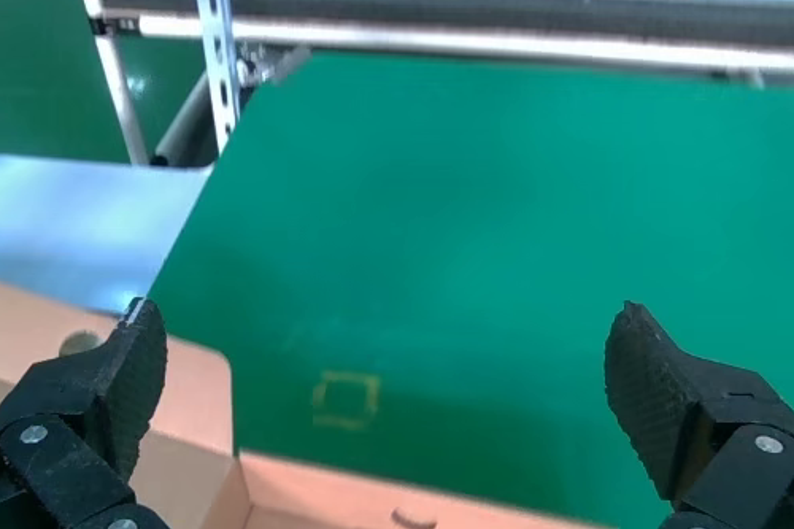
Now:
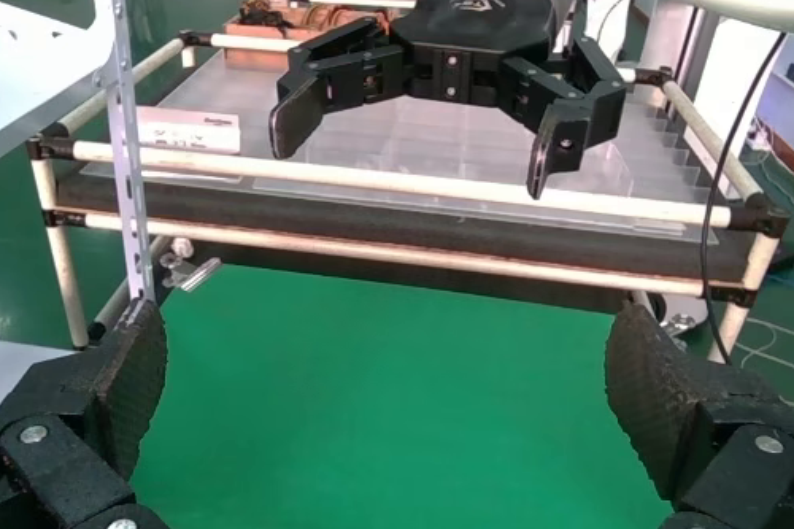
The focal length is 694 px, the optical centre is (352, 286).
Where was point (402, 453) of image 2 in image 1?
[575, 245]
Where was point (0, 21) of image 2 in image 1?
out of view
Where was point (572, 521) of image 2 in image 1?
out of view
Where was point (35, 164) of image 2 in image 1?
out of view
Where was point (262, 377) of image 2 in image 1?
[387, 168]
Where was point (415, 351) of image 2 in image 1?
[566, 134]
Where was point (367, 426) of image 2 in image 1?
[526, 217]
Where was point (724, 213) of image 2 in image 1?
out of view
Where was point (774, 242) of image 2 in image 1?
out of view
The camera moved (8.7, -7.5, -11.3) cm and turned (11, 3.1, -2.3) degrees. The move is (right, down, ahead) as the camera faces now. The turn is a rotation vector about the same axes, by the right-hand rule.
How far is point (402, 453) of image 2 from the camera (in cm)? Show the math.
Same point in image 1: (575, 245)
Lens distortion: small
With the camera's turn undone = (575, 245) rotated by (-11, -3.1, 2.3) degrees = (535, 387)
Disparity in x = 535 − 402 = 133 px
Pixels from centre = 535 − 352 = 183 px
Depth = (focal length × move right − pixels from centre × move ahead) ÷ disparity = (694 × 8.7 − 183 × (-11.3)) ÷ 133 = (6037.8 − (-2067.9)) ÷ 133 = 8105.7 ÷ 133 = 60.9 cm
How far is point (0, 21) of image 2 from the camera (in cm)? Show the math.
Same point in image 1: out of view, so can't triangulate
Estimated depth ≈ 62.7 cm
